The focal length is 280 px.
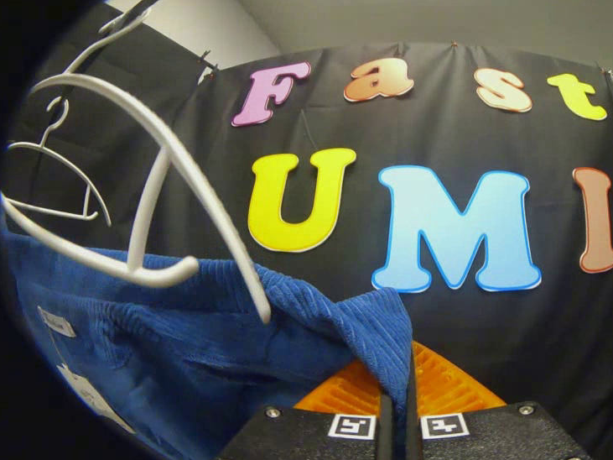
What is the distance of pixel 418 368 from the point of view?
10.3cm

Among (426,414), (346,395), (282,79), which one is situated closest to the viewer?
(426,414)

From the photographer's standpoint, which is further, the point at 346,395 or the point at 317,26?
the point at 317,26

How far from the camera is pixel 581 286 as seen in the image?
329 millimetres

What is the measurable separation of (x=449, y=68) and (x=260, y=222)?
29.99 inches

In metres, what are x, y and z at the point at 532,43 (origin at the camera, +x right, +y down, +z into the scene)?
(1.644, -1.818, 1.072)

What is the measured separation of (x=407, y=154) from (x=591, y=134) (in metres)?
0.555

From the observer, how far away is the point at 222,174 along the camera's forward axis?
2.663ft

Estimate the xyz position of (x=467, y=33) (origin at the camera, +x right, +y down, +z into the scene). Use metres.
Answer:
(1.111, -1.862, 1.336)

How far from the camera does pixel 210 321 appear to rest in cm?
18.2

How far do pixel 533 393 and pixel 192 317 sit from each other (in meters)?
0.651

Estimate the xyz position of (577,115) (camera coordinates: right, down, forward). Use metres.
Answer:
(0.717, -0.382, 0.389)

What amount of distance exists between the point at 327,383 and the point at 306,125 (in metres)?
0.759

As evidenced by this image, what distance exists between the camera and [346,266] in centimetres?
55.2

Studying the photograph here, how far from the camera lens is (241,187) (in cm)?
75.4

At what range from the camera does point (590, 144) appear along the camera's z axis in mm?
361

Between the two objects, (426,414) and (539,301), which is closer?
(426,414)

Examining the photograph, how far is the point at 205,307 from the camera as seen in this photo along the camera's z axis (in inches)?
7.23

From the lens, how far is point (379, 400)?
0.084 meters

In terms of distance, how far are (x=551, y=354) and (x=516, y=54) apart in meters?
1.068

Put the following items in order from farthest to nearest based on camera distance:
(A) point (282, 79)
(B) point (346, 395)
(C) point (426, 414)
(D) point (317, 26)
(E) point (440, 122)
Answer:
(D) point (317, 26)
(A) point (282, 79)
(E) point (440, 122)
(B) point (346, 395)
(C) point (426, 414)

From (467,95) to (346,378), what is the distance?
0.781 m

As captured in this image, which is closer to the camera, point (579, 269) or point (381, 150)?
point (579, 269)
